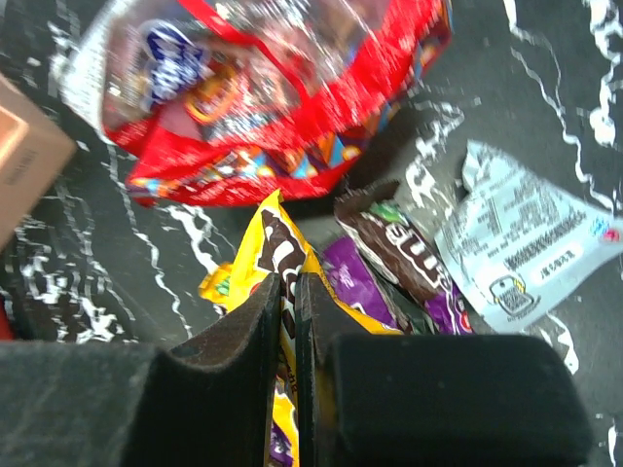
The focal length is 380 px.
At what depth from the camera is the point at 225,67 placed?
0.20 m

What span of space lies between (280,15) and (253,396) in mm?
168

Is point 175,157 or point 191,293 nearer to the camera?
point 175,157

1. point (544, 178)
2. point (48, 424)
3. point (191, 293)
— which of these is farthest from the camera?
point (191, 293)

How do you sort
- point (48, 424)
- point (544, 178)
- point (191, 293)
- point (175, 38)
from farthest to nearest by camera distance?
point (191, 293) > point (544, 178) > point (175, 38) > point (48, 424)

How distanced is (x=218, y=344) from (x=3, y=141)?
34.3 centimetres

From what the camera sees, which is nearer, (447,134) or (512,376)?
(512,376)

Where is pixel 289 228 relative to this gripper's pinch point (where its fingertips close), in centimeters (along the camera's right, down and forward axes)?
(-0.1, -2.0, 0.2)

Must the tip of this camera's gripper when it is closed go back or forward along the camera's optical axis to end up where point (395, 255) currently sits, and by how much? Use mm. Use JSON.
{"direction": "forward", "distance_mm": 42}

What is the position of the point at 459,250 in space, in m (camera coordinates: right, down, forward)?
(0.079, 0.007, 0.205)

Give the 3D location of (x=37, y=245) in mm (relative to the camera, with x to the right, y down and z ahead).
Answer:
(-217, 7, 300)

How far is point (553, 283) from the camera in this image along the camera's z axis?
0.630 ft

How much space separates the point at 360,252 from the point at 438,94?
0.12 metres

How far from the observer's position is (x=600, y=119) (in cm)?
21.9

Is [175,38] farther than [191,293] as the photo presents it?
No

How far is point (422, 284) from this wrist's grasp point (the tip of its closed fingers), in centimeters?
7.3

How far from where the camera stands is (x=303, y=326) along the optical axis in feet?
0.37

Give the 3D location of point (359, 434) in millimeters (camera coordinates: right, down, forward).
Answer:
(4, 17, 34)

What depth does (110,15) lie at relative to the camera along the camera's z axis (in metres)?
0.22

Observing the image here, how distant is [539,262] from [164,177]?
0.20m

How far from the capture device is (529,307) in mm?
190

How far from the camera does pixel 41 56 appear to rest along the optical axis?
318mm

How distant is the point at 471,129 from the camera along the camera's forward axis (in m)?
0.23

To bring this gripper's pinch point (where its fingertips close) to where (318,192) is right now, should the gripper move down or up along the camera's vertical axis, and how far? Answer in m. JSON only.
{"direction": "up", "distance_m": 0.040}

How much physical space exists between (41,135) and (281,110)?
7.54 inches

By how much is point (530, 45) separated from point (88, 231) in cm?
33.0

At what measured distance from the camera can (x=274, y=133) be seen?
20.6cm
